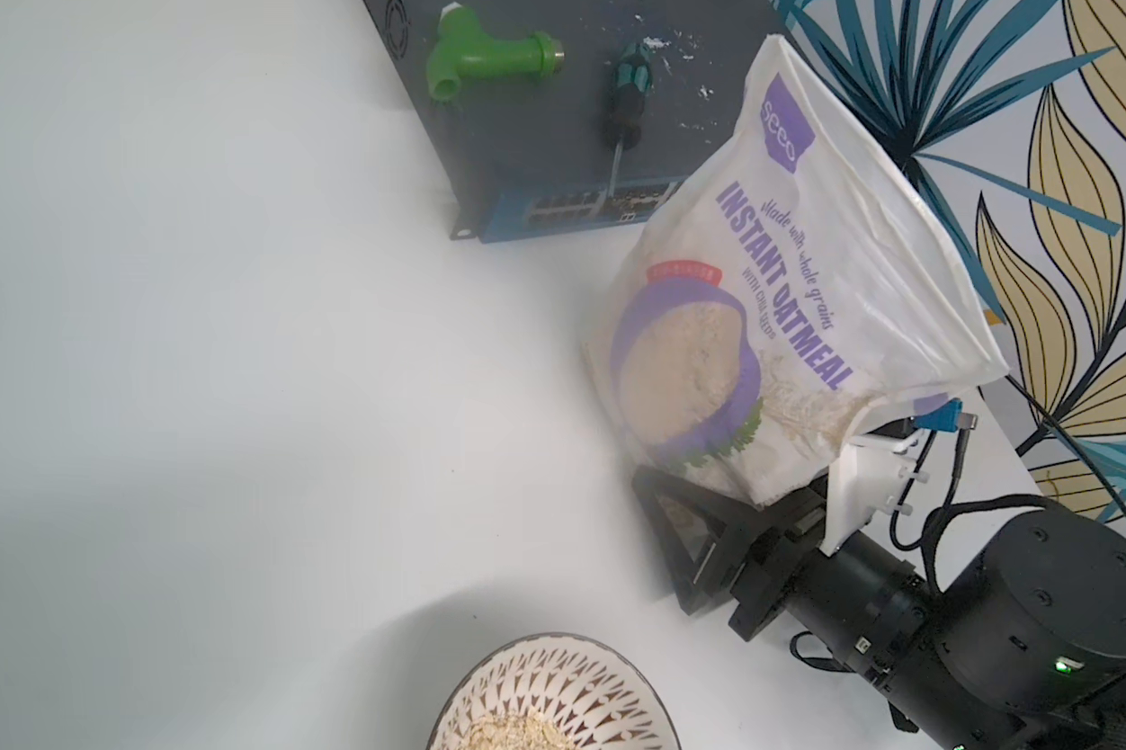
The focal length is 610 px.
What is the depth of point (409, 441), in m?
0.331
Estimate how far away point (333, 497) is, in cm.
30.3
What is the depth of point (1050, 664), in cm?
23.6
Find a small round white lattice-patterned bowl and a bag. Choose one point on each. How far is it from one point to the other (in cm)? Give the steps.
Small round white lattice-patterned bowl: at (554, 675), depth ≈ 27.4 cm
Bag: at (794, 308), depth ≈ 26.3 cm
Offset in the image plane ≈ 18.6 cm
Depth offset = 27.4 − 26.3 = 1.1 cm
Distance = √(offset in the image plane² + depth offset²) = √(18.6² + 1.1²) = 18.6 cm
